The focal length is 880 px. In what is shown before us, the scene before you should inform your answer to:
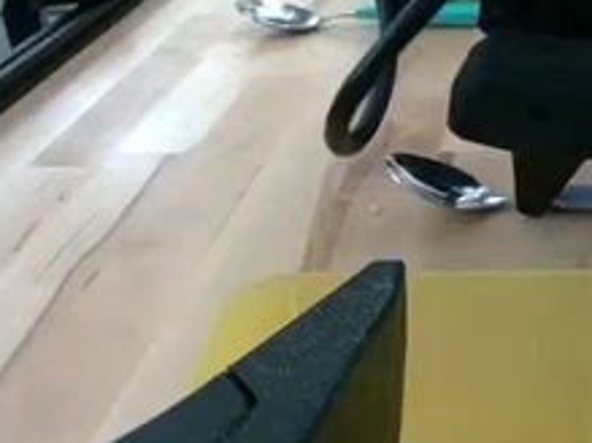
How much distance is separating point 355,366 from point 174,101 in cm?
48.5

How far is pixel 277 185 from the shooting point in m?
0.45

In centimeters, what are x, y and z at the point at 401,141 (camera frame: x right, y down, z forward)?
(5.6, -4.2, 46.1)

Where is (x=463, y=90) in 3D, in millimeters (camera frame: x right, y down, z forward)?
(54, -42, 274)

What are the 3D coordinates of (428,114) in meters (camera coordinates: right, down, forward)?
(0.074, -0.059, 0.483)

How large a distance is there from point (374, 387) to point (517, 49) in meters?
0.22

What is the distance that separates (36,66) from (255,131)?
7.55 inches

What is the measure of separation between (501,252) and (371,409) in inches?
11.37

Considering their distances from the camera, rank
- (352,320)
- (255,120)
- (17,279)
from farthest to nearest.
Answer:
(255,120) → (17,279) → (352,320)

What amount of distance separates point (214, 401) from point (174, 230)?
35.5 centimetres

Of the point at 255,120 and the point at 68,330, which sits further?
the point at 255,120

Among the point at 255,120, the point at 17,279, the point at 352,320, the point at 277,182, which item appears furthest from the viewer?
the point at 255,120

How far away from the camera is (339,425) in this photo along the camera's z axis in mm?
77

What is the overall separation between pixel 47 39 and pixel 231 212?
0.27 metres

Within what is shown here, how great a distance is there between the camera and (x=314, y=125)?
496 millimetres

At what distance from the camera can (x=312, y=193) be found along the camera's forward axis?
1.420ft

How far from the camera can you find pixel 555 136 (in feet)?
0.88

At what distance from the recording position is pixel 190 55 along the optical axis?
61.3 cm

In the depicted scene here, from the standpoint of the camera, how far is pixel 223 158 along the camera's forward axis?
478 mm

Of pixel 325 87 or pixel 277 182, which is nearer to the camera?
pixel 277 182

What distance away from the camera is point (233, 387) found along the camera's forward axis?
0.08m

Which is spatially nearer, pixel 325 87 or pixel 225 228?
pixel 225 228

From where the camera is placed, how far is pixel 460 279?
25.7 cm
